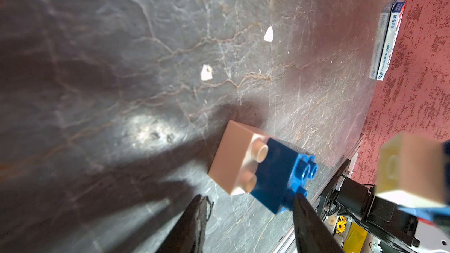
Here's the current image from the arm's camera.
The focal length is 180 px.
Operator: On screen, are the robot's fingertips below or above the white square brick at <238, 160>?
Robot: Below
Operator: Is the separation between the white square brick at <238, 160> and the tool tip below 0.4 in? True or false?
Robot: False
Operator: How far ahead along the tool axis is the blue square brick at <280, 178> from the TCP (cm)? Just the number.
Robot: 0.7
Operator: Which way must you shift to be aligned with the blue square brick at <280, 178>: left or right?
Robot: right
